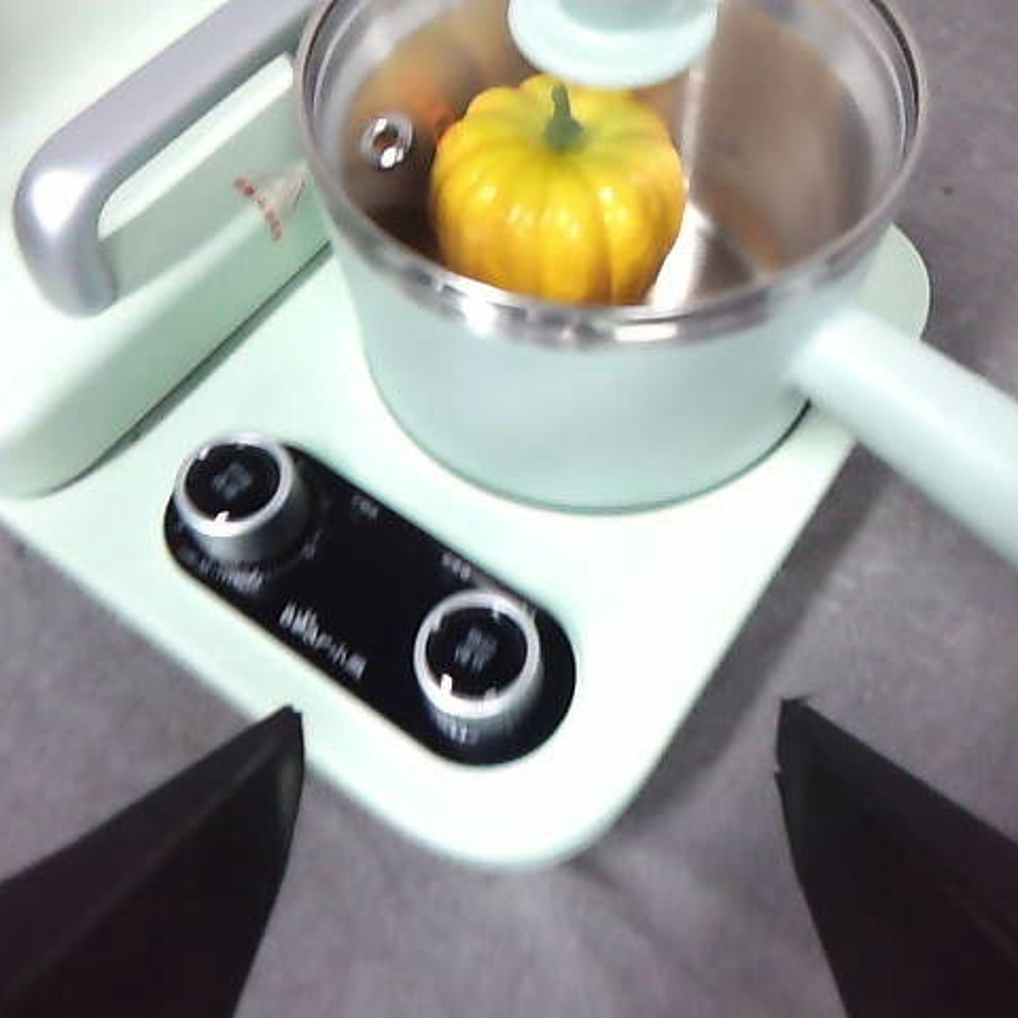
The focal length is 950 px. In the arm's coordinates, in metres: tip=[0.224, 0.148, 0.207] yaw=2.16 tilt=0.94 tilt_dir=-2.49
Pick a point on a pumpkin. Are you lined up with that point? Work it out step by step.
Pumpkin: at (556, 189)
Going straight down, the gripper lands at: (578, 952)
Error right in the image ≈ -0.001 m
Error up in the image ≈ 0.187 m
Image right, in the arm's axes = (cos(yaw), sin(yaw)) = (cos(2.16), sin(2.16)) = (-0.556, 0.831)
Image up, in the arm's axes = (-sin(yaw), cos(yaw)) = (-0.831, -0.556)
Move = error right × image right + error up × image up = -0.001 × (-0.556, 0.831) + 0.187 × (-0.831, -0.556) = (-0.155, -0.105) m
New position = tip + move = (0.224, 0.148) + (-0.155, -0.105) = (0.069, 0.043) m
Length of the move = √((-0.155)² + (-0.105)²) = 0.187 m
Lined up (within 0.02 m)? 0.187 ≥ 0.02, so no
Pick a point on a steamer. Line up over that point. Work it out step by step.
Steamer: at (584, 406)
Going straight down, the gripper lands at: (578, 952)
Error right in the image ≈ 0.006 m
Error up in the image ≈ 0.106 m
Image right, in the arm's axes = (cos(yaw), sin(yaw)) = (cos(2.16), sin(2.16)) = (-0.556, 0.831)
Image up, in the arm's axes = (-sin(yaw), cos(yaw)) = (-0.831, -0.556)
Move = error right × image right + error up × image up = 0.006 × (-0.556, 0.831) + 0.106 × (-0.831, -0.556) = (-0.091, -0.054) m
New position = tip + move = (0.224, 0.148) + (-0.091, -0.054) = (0.133, 0.094) m
Length of the move = √((-0.091)² + (-0.054)²) = 0.106 m
Lined up before the move (within 0.02 m)? 0.106 ≥ 0.02, so no
